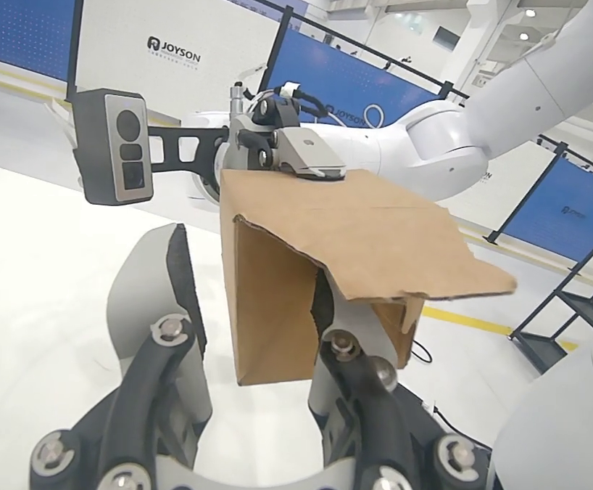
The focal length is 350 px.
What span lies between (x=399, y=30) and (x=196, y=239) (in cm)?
582.2

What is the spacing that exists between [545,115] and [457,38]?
19.447 ft

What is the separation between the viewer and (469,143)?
0.445 meters

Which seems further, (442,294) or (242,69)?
(242,69)

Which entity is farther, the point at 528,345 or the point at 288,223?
the point at 528,345

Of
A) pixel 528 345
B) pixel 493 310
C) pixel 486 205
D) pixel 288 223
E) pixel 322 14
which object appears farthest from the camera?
pixel 322 14

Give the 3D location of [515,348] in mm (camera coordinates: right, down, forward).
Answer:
(1295, 610, 2130)

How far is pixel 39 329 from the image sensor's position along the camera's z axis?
0.329m

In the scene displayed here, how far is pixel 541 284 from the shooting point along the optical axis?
335.9 cm

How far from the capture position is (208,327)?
1.467 feet

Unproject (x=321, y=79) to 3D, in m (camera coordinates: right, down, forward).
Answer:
(0.196, -1.315, 2.834)

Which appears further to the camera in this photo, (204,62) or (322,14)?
(322,14)

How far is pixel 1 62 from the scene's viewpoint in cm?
237.0

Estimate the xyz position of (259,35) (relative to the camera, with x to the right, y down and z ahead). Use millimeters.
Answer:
(-275, -1543, 2576)

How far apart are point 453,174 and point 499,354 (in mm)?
1942

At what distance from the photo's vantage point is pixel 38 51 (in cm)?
237.8

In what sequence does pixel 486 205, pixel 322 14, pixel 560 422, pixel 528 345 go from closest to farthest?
pixel 560 422 < pixel 528 345 < pixel 486 205 < pixel 322 14

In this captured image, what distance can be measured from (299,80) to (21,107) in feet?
6.653

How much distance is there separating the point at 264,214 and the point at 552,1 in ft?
20.202

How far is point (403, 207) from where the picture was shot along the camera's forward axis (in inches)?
5.25

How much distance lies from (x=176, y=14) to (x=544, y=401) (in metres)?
2.934

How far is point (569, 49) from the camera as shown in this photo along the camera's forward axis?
1.238 ft

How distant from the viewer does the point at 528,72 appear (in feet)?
1.329
